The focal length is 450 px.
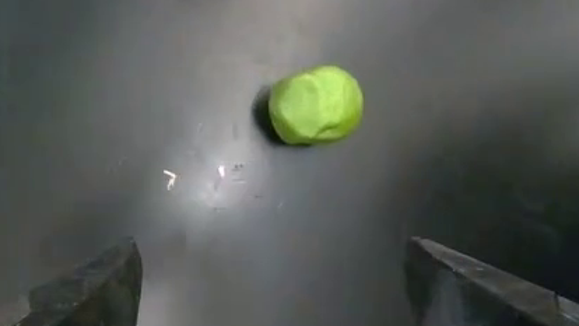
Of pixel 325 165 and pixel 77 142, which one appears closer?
pixel 77 142

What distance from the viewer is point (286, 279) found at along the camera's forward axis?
0.276m

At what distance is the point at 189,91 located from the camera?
0.263 meters

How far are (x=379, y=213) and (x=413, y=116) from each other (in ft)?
0.225

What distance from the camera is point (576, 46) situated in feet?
1.202

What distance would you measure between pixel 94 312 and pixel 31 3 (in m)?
0.227

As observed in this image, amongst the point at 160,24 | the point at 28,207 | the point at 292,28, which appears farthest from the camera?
the point at 292,28

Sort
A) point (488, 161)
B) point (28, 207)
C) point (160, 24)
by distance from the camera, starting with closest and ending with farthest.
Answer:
point (28, 207), point (160, 24), point (488, 161)

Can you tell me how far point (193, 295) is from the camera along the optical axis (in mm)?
256

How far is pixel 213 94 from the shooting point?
26.8 centimetres

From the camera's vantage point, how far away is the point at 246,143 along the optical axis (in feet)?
0.895

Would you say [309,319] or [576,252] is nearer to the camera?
[309,319]

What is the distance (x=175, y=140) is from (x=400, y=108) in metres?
0.150

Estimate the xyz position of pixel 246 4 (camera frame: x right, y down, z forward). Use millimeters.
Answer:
(-27, -97, 280)

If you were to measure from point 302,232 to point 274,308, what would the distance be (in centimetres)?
4.9

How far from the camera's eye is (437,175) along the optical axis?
0.316m

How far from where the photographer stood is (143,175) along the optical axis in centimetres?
25.0

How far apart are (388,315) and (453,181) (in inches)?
3.96

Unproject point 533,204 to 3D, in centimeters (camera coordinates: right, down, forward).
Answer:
(17.1, 3.0, 34.2)

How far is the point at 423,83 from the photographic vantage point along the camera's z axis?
0.318 m

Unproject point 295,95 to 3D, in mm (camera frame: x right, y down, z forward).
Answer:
(2, -35, 244)

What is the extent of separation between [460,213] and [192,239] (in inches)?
7.20

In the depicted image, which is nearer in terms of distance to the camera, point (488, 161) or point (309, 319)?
point (309, 319)
